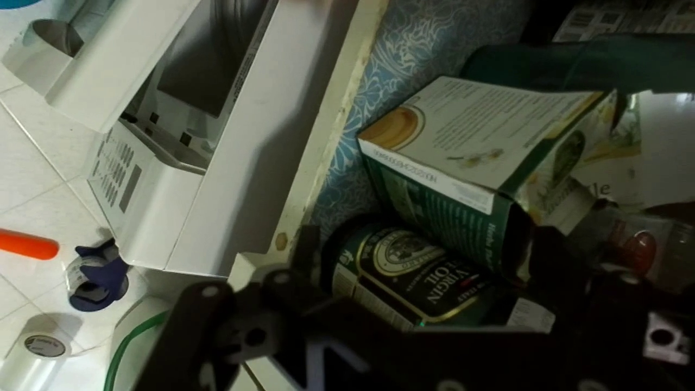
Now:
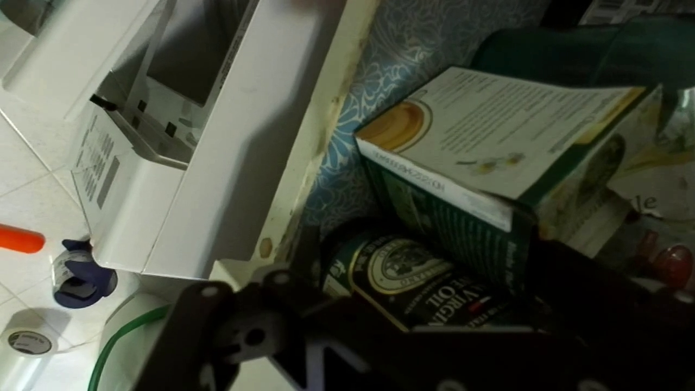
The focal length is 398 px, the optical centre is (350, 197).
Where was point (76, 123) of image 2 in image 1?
[90, 135]
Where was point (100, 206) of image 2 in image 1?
[123, 210]
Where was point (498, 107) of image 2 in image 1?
[481, 115]
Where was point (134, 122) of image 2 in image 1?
[147, 133]
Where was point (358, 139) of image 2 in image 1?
[360, 140]
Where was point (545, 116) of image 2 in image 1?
[520, 121]
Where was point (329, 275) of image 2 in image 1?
[338, 263]
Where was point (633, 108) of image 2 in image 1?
[592, 108]
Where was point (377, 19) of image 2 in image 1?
[376, 40]
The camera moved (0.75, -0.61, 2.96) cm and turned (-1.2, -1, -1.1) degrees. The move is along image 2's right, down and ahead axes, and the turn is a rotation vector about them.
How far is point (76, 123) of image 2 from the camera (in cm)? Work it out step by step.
Same point in image 1: (90, 135)
Lens distortion: small
With the camera's turn undone = (90, 135) rotated by (1.2, 1, 1.1) degrees = (100, 122)
Shift in x = 100 − 76 = 24 px
Pixels from centre = 100 − 350 = -250 px
Depth = (focal length × move right − pixels from centre × move ahead) ÷ shift = (398 × 0.75 − (-250) × 2.96) ÷ 24 = (298.5 − (-740)) ÷ 24 = 1038.5 ÷ 24 = 43.3 cm
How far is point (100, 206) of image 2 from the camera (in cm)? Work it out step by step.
Same point in image 1: (123, 210)
Lens distortion: small
With the camera's turn undone = (123, 210) rotated by (1.2, 1, 1.1) degrees = (132, 197)
Shift in x = 132 − 100 = 32 px
Pixels from centre = 132 − 350 = -218 px
Depth = (focal length × move right − pixels from centre × move ahead) ÷ shift = (398 × 0.75 − (-218) × 2.96) ÷ 32 = (298.5 − (-645.28)) ÷ 32 = 943.78 ÷ 32 = 29.5 cm
